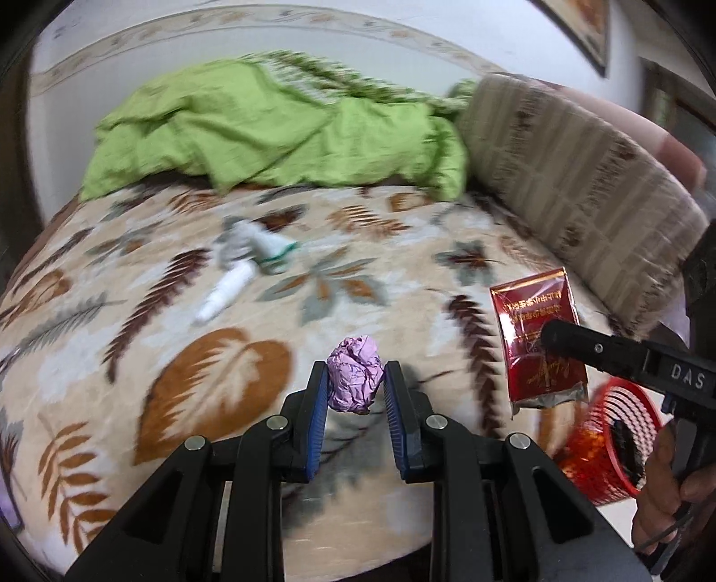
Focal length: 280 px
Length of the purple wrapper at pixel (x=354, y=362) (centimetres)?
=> roughly 3.2 cm
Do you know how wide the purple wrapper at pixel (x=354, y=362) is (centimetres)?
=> roughly 2.2 cm
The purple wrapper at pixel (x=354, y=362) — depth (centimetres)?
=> roughly 11.2 cm
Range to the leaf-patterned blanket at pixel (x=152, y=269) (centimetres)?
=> roughly 30.2 cm
